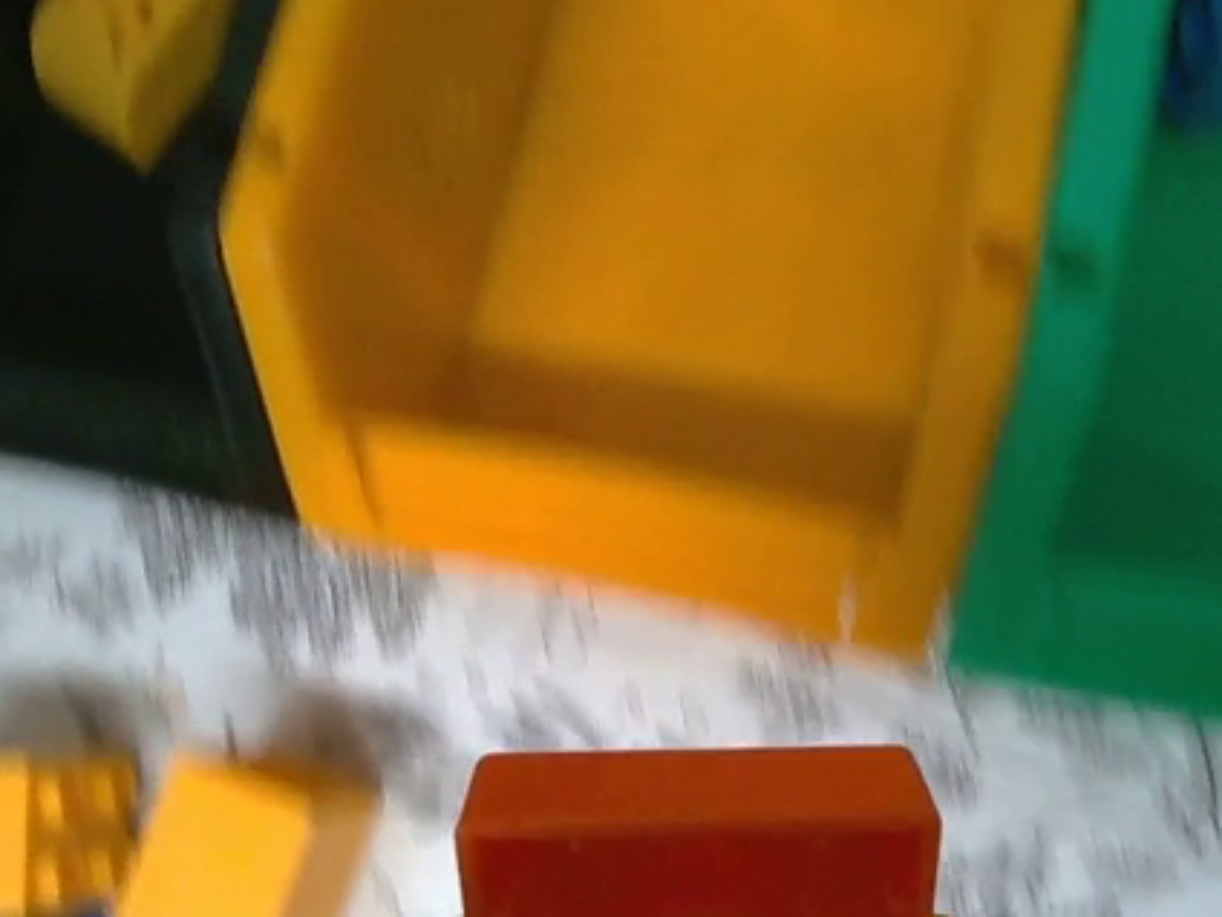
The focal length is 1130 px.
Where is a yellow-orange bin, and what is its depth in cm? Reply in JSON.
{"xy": [635, 191], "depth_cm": 24.5}
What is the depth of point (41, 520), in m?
0.263
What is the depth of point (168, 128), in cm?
26.5
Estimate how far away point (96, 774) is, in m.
0.237
